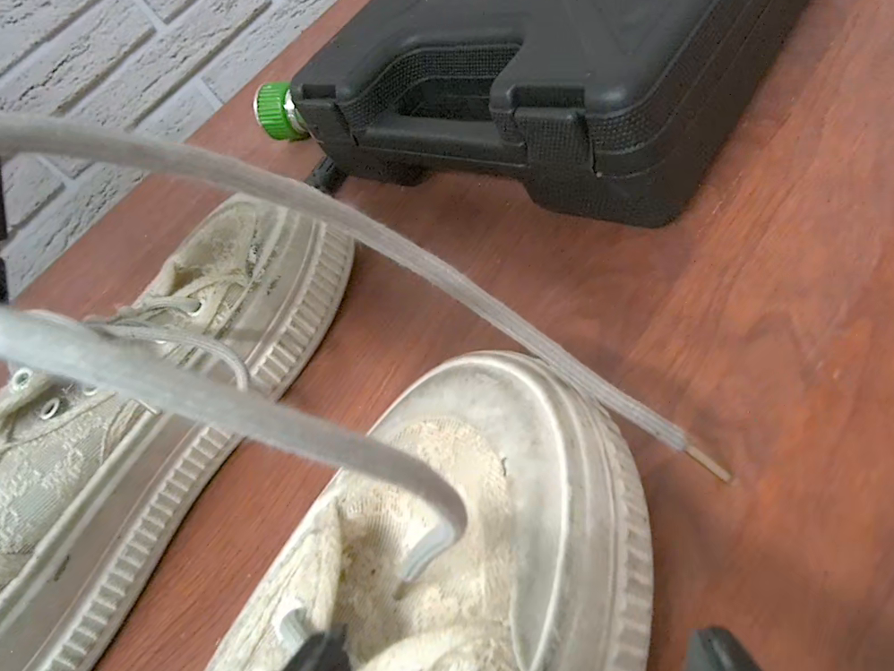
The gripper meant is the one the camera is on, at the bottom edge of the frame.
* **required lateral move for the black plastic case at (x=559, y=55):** right
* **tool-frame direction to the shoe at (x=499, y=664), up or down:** down
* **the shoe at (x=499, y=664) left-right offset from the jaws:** 5 mm to the left
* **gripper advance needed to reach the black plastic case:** 178 mm
